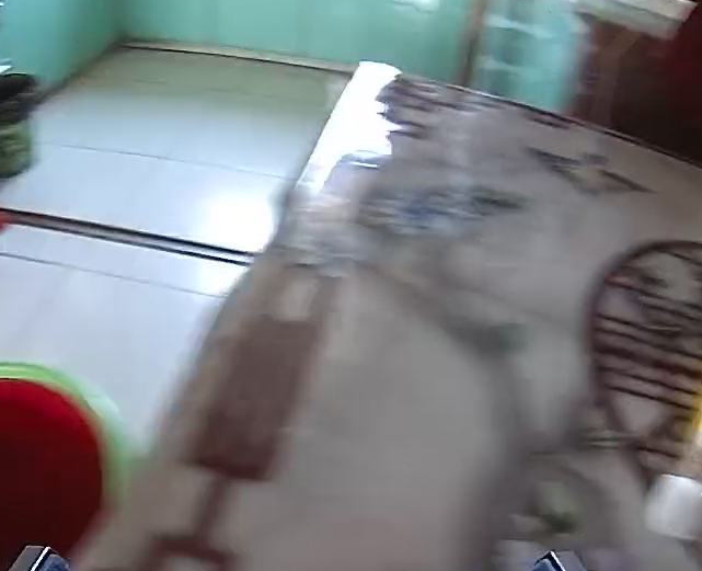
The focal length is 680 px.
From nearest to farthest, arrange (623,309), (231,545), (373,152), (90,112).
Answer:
1. (231,545)
2. (623,309)
3. (373,152)
4. (90,112)

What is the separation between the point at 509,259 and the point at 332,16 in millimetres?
2401

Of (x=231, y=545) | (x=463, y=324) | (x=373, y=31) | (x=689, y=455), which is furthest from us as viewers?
(x=373, y=31)

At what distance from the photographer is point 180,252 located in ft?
5.545

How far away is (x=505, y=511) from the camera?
0.341m

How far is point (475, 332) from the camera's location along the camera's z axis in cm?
45.2

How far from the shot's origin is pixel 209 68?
2701 mm

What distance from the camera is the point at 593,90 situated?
4.142 ft

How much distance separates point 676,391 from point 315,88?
7.877 feet

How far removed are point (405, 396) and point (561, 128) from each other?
19.58 inches

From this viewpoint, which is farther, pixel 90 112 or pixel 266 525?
pixel 90 112

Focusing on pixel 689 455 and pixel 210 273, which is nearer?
pixel 689 455

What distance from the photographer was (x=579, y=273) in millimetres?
527

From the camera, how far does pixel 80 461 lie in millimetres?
459

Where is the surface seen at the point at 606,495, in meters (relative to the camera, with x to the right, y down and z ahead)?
(0.151, 0.118, 0.358)

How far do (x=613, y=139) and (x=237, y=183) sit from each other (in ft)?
4.546

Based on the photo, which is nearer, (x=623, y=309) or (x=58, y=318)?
(x=623, y=309)

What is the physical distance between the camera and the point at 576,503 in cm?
35.1

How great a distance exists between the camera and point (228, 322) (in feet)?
1.420

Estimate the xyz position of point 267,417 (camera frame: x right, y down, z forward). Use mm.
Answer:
(-46, 73, 369)

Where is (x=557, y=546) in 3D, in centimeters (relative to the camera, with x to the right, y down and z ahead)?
(11.3, 13.5, 32.7)

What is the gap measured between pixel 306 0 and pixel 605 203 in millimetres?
2316

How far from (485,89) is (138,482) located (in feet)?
3.925
